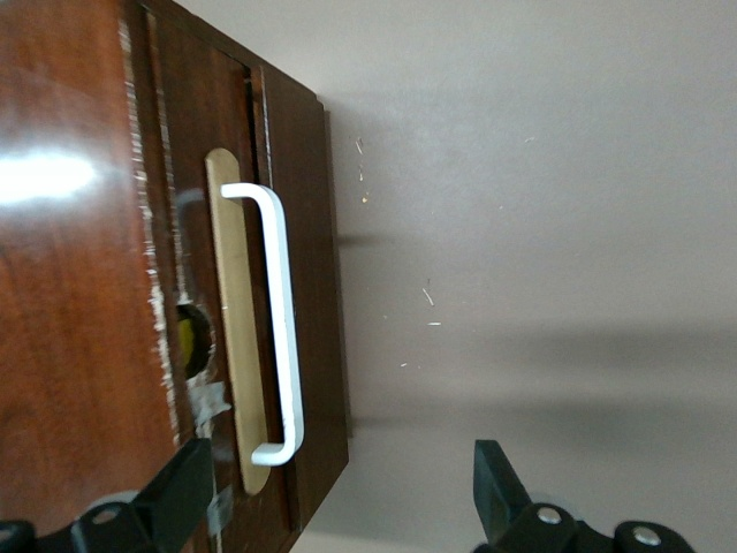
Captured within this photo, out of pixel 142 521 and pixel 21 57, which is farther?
pixel 21 57

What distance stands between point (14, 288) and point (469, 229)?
302 millimetres

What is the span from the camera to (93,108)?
0.202 m

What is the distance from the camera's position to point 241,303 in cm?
25.7

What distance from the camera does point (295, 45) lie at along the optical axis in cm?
38.6

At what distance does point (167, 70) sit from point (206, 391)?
160mm

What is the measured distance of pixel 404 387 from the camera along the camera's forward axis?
15.75 inches

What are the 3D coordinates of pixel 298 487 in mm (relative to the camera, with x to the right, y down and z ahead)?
(-51, 145, 312)

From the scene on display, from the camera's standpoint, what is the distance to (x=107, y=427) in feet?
0.745

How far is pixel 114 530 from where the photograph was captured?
10.1 centimetres

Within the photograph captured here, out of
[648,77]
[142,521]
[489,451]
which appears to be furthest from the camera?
[648,77]

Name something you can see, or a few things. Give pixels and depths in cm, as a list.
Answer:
- handle (281, 335): 24.6 cm

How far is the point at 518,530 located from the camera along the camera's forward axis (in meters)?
0.099

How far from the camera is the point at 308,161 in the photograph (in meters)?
0.345

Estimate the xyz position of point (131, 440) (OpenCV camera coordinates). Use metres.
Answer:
(-0.121, 0.080, 0.223)

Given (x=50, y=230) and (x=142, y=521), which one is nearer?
(x=142, y=521)

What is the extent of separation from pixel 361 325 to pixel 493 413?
0.449ft

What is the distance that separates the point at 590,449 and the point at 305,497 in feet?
0.755
